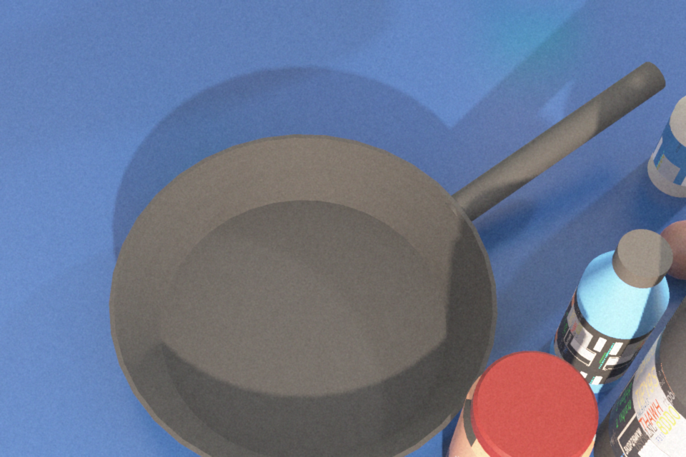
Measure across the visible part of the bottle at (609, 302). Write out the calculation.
Real size ≈ 4.9 cm
Opposite edges: (579, 283), (652, 330)
Size in the image = √((652 - 579)² + (330 - 283)²) = 87 px
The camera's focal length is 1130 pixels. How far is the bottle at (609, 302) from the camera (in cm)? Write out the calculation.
Depth = focal length × real size / size in the image = 1130 × 4.9 / 87 = 63.6 cm
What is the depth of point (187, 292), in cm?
74.3
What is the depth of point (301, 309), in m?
0.74
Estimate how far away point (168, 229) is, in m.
0.74
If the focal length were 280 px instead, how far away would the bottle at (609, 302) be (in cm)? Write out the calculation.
Depth = focal length × real size / size in the image = 280 × 4.9 / 87 = 15.8 cm
